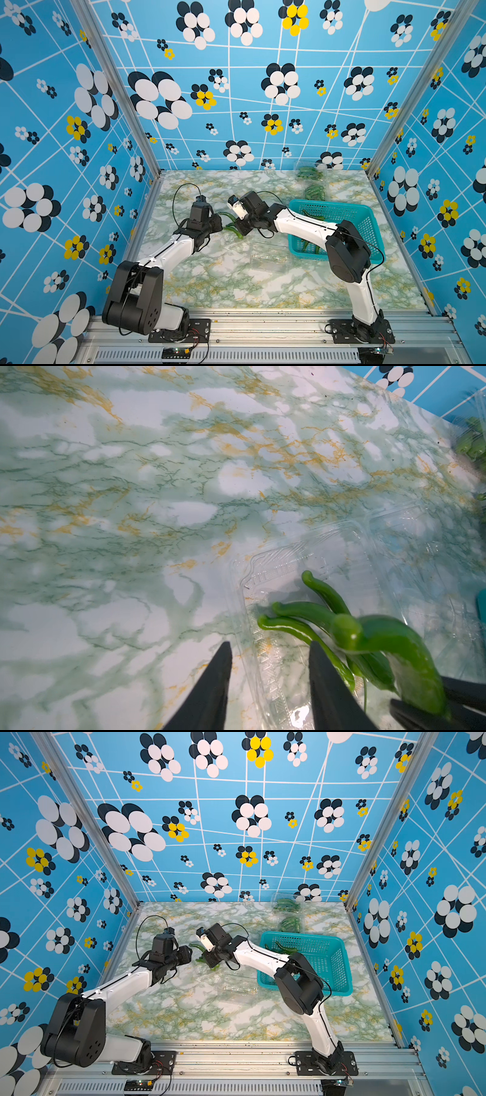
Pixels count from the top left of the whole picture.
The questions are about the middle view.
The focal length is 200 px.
What's the range from the camera to the small green peppers seen at (x=296, y=627)? (in centimetres) No need to be exact. Format: JSON
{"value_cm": 19}

So how far is the small green peppers seen at (x=296, y=627) from the surface at (x=478, y=655)? (in centimetres) No need to be exact. Format: JSON
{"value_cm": 27}

Less than 40 centimetres between the lens and the surface at (x=287, y=485)? Format: JSON
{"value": true}

ok so the surface at (x=482, y=716) and the surface at (x=145, y=462), which one is further away from the camera in this shot
Format: JSON
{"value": "surface at (x=145, y=462)"}

